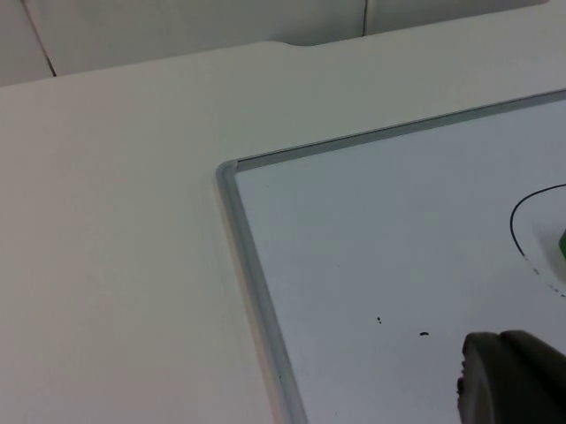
The surface at (x=36, y=297) — depth? In cm, please. No need to be exact. Tell me briefly.
About 44 centimetres.
Between the surface at (x=126, y=142) and the surface at (x=386, y=26), how far is it? In cm, please. No need to be exact. Tell me briefly.
It's about 39 centimetres.
please estimate depth for the surface at (x=144, y=44)
In cm, please. No need to be exact. Tell me briefly.
Looks like 64 centimetres.
Guess how far the surface at (x=18, y=62) is from the lens. In cm, please. No need to be exact. Tell me briefly.
It's about 61 centimetres away.
the surface at (x=146, y=384) further than 21 centimetres from cam
yes
How far from the camera would you say the surface at (x=413, y=135) is? In cm, please. No need to be exact. Tell me briefly.
Its depth is about 55 centimetres.
